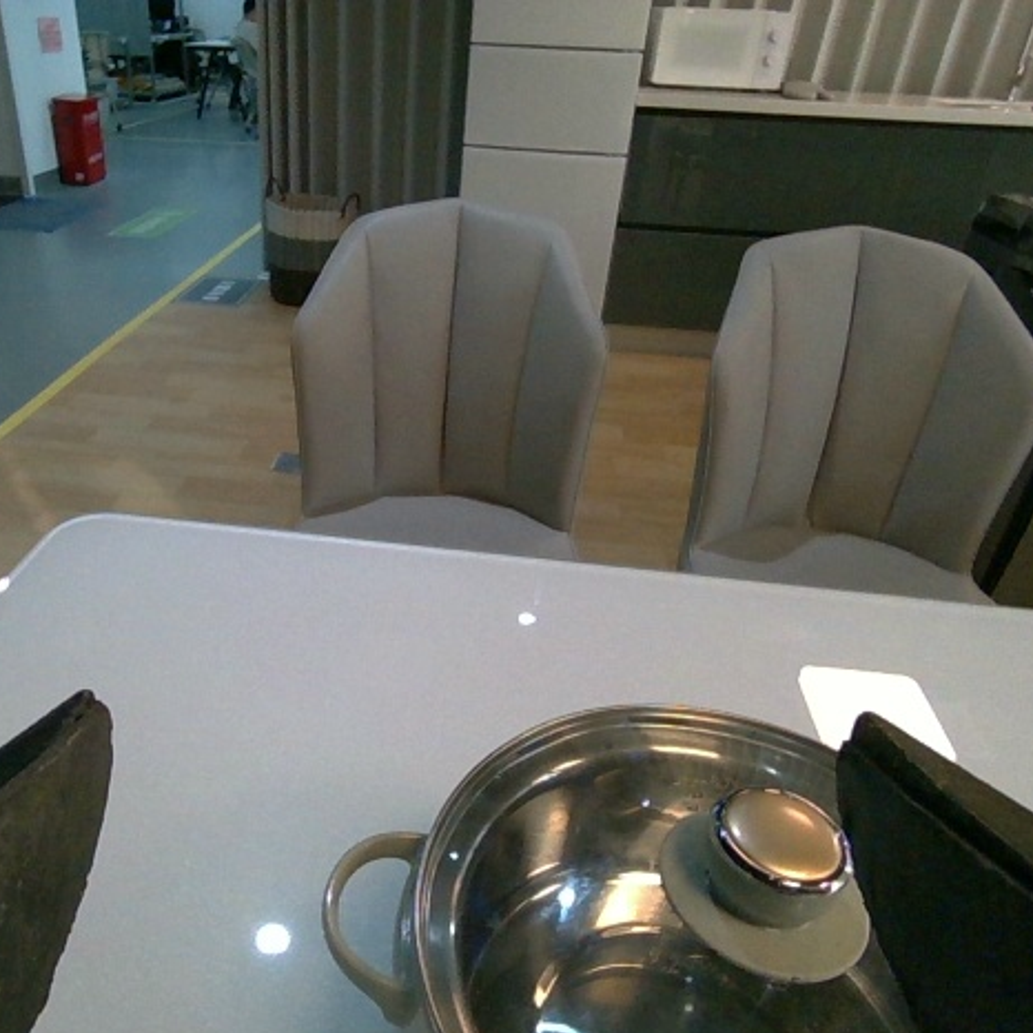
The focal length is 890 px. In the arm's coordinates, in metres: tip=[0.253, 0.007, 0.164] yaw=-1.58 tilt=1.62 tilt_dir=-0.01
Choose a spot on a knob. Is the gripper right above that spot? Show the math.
Knob: at (776, 843)
Where the gripper would land: below the picture
Offset right in the picture: about 0.125 m
Offset up in the picture: about 0.135 m
Picture right, in the arm's axes = (cos(yaw), sin(yaw)) = (cos(-1.58), sin(-1.58)) = (-0.009, -1.000)
Picture up, in the arm's axes = (-sin(yaw), cos(yaw)) = (1.000, -0.009)
Move = offset right * picture right + offset up * picture up = 0.125 * (-0.009, -1.000) + 0.135 * (1.000, -0.009) = (0.134, -0.126) m
New position = tip + move = (0.253, 0.007) + (0.134, -0.126) = (0.387, -0.119) m
Length of the move = sqrt(0.134^2 + (-0.126)^2) = 0.184 m
Lined up (within 0.02 m)? 0.184 >= 0.02, so no
